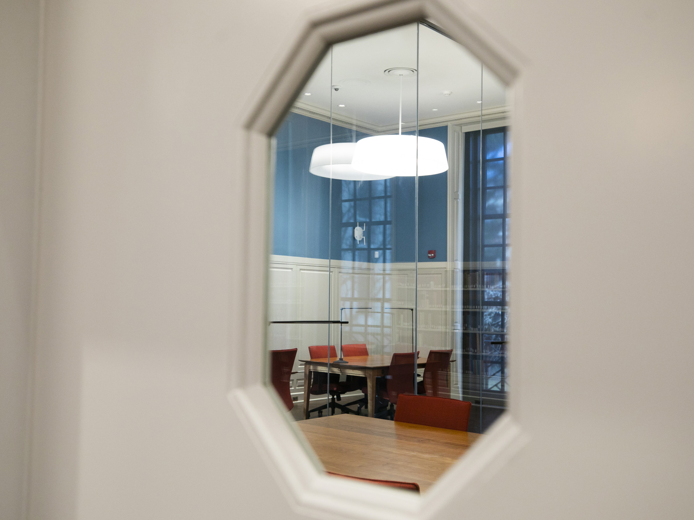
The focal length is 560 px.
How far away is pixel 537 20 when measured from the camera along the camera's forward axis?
82 cm

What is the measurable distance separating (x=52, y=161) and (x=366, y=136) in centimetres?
391

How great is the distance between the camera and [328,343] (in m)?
5.05

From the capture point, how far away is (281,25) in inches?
42.4

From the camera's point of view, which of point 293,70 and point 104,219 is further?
point 104,219

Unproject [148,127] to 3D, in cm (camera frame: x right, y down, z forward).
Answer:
(-46, -30, 128)

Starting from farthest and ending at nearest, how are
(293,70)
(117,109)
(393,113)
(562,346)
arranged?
(393,113) → (117,109) → (293,70) → (562,346)

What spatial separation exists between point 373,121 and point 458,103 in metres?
0.82

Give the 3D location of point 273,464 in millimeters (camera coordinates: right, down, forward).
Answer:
(-138, 382, 1045)

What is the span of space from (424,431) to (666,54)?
2086 mm

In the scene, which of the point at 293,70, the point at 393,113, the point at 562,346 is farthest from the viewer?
the point at 393,113

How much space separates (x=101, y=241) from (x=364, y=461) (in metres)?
1.20

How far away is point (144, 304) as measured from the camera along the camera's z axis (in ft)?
4.18

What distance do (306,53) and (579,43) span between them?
500 mm

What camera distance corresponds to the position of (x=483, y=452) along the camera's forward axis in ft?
2.76

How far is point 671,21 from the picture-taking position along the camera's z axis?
742 millimetres

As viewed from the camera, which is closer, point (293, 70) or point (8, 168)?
point (293, 70)

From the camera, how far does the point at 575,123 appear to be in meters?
0.79

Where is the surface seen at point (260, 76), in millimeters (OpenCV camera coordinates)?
(-170, -361, 1098)

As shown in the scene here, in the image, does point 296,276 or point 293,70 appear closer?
point 293,70

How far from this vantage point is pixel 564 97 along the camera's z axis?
31.4 inches

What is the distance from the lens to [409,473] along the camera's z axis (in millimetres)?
1876

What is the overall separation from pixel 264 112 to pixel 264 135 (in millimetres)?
48
